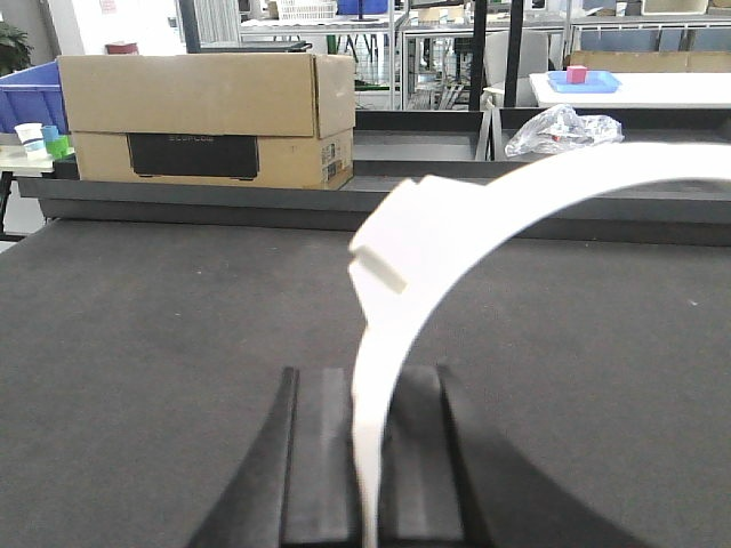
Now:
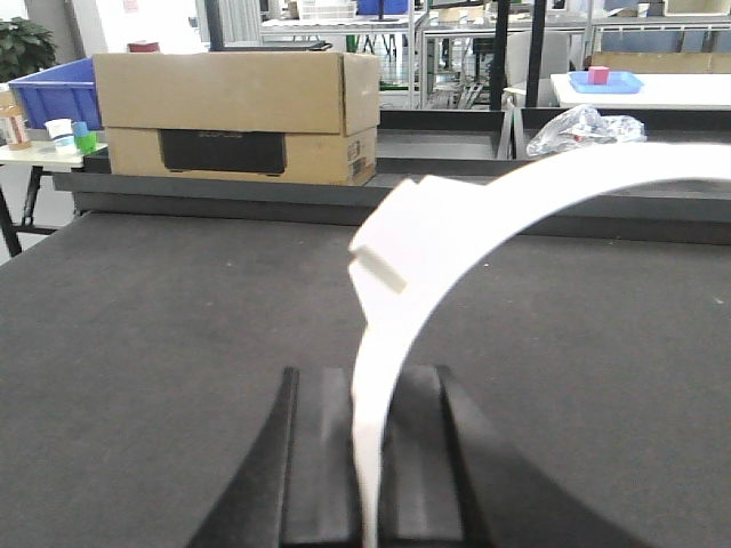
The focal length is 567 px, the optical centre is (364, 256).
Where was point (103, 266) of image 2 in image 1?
[69, 275]
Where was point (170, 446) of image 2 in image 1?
[132, 466]
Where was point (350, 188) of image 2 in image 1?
[324, 192]
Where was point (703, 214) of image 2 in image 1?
[677, 215]
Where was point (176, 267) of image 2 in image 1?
[145, 276]
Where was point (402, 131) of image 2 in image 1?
[380, 133]
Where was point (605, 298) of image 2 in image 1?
[581, 302]
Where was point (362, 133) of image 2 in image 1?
[337, 135]
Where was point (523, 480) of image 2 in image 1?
on the gripper
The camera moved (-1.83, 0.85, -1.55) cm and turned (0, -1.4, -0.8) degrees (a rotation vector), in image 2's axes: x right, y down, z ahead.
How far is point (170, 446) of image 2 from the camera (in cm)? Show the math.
In image 1: (132, 466)
Lens distortion: small
Corrected for the turn = (132, 466) rotated by (0, 1.4, 0.8) degrees = (145, 461)
Shift in x = 145 - 170 = -25 px
Pixels from centre = 145 - 364 = -219 px
Depth = (focal length * move right - pixels from centre * move ahead) / shift = (567 * (-1.83) - (-219) * (-1.55)) / (-25) = (-1037.61 - 339.45) / (-25) = -1377.06 / (-25) = 55.1 cm
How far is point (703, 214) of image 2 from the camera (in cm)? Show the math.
In image 1: (677, 215)
Lens distortion: small
Corrected for the turn = (677, 215) rotated by (0, 1.4, 0.8) degrees = (696, 219)
Shift in x = 696 - 703 = -7 px, too small to triangulate
Estimated depth ~ 84.8 cm
